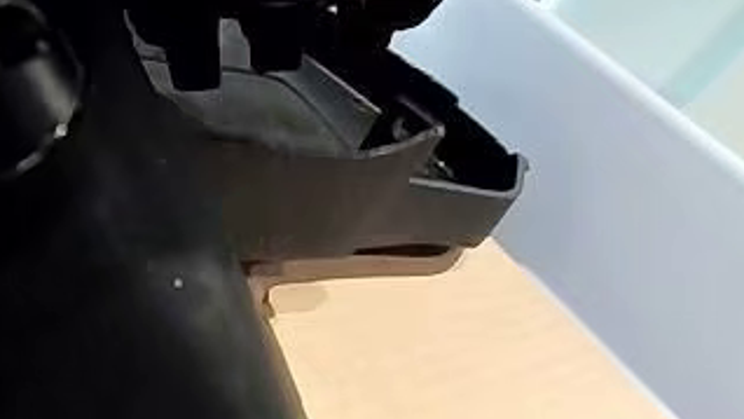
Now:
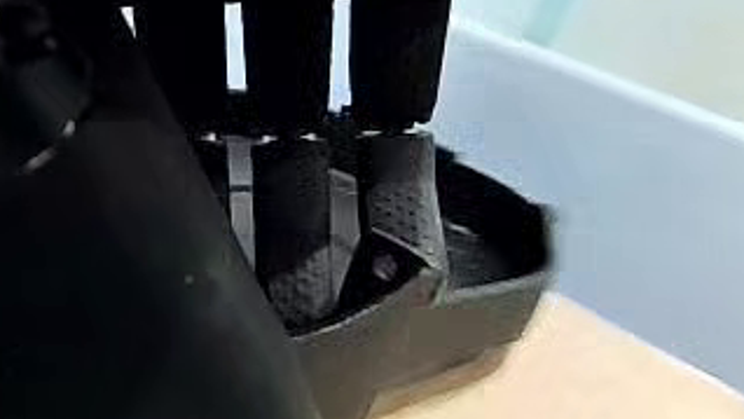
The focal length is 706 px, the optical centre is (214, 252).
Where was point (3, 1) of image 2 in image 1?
on the gripper
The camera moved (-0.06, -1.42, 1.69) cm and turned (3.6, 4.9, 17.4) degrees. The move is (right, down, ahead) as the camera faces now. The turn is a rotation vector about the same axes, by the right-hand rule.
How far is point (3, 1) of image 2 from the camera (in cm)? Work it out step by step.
In image 1: it moves with the camera, so can't triangulate
Depth ≈ 5.8 cm
